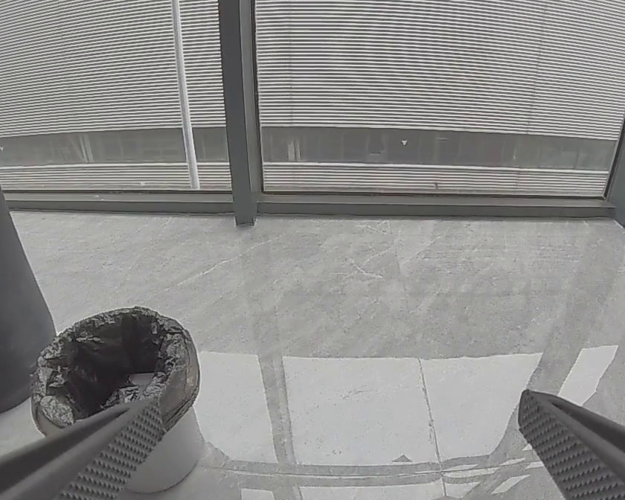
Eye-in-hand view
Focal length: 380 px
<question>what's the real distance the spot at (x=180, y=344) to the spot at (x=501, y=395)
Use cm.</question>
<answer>61.6 cm.</answer>
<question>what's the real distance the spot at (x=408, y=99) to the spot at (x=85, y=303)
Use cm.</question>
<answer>114.6 cm.</answer>
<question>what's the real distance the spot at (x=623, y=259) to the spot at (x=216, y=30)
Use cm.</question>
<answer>154.4 cm.</answer>
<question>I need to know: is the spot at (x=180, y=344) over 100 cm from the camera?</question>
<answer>No.</answer>
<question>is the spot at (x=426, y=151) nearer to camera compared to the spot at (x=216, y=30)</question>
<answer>No.</answer>
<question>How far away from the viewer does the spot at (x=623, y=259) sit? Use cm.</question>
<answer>106.4 cm.</answer>
